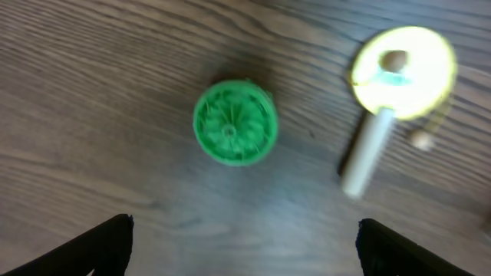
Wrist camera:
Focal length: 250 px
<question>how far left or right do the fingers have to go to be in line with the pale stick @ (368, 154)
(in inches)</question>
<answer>2.9 inches to the right</answer>
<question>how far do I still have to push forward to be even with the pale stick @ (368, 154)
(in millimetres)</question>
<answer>59 millimetres</answer>
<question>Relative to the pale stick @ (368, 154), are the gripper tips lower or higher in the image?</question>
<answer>lower</answer>
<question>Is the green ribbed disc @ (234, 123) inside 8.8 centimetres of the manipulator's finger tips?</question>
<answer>yes</answer>
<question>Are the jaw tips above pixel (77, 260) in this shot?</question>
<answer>yes</answer>
